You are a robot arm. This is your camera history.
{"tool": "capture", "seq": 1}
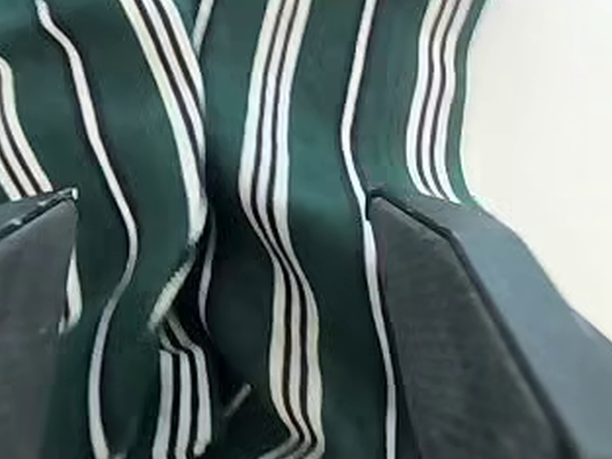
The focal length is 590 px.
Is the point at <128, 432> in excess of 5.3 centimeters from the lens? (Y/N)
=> Y
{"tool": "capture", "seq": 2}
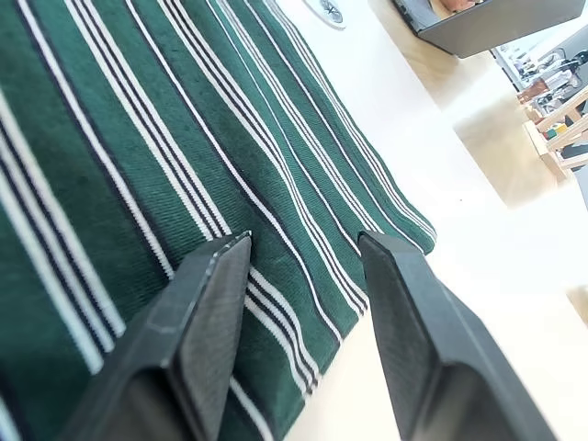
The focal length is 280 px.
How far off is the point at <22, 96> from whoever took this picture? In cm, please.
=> 7.1 centimeters
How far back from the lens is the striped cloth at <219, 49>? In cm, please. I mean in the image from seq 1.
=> 14.3 centimeters
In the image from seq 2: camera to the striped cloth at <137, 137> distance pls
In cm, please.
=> 8.9 centimeters
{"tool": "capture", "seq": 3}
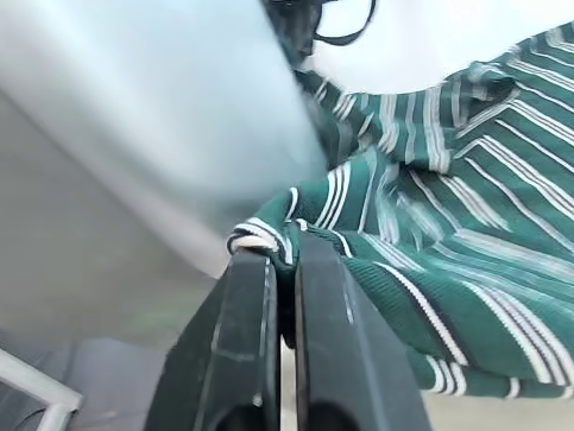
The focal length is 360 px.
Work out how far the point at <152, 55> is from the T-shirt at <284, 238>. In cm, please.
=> 7.5 centimeters
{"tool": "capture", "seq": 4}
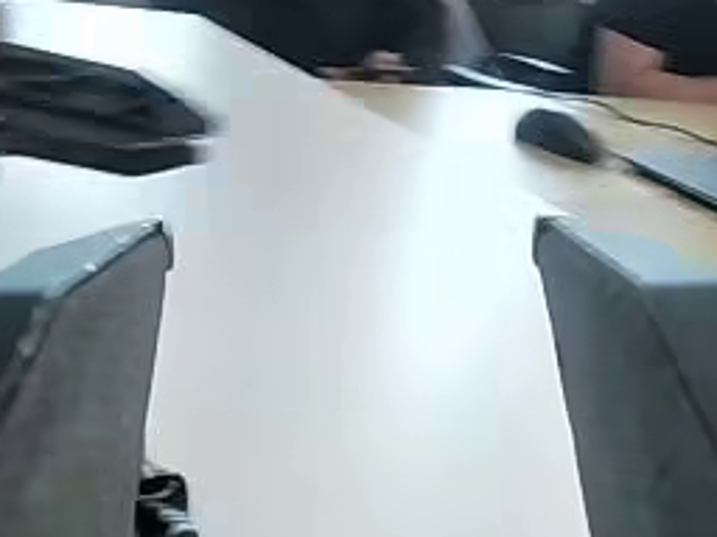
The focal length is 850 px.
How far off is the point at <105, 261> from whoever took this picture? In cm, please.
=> 8.2 centimeters
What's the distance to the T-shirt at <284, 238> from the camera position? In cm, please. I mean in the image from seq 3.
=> 10.7 centimeters
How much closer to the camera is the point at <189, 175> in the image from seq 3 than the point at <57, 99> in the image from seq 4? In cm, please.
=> 22.6 centimeters
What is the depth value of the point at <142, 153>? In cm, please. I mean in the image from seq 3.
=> 11.0 centimeters
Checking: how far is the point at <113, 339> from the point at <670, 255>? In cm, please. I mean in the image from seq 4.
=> 5.5 centimeters
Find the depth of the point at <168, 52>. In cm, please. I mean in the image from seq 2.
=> 11.0 centimeters
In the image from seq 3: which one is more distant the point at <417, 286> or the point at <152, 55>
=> the point at <152, 55>
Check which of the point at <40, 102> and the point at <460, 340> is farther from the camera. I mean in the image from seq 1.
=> the point at <40, 102>
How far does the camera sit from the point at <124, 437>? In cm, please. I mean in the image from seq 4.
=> 8.8 centimeters
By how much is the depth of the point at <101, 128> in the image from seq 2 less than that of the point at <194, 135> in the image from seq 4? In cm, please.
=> 28.9 centimeters
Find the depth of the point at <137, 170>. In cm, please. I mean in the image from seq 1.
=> 12.2 centimeters
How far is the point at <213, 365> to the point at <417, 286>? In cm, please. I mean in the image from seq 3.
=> 6.1 centimeters
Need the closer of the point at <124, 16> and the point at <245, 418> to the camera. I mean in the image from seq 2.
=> the point at <245, 418>
